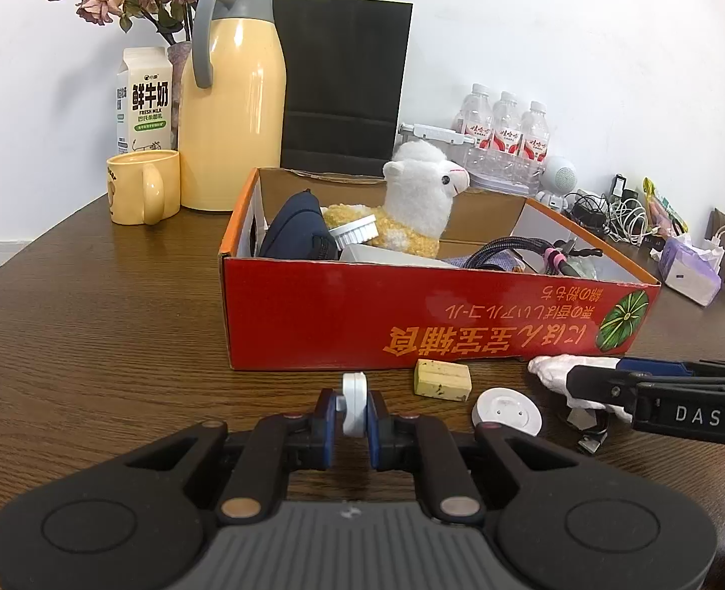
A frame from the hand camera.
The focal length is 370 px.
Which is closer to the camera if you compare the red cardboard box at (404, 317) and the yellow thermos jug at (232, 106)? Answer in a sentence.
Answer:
The red cardboard box is nearer.
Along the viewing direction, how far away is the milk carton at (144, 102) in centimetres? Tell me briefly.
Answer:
Maybe 41.7 centimetres.
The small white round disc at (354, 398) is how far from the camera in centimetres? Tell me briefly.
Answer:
13.7 centimetres from the camera.
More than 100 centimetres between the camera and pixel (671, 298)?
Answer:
No.
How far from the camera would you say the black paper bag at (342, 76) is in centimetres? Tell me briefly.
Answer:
Depth: 49.6 centimetres.
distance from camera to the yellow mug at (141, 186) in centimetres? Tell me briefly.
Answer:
35.1 centimetres from the camera.
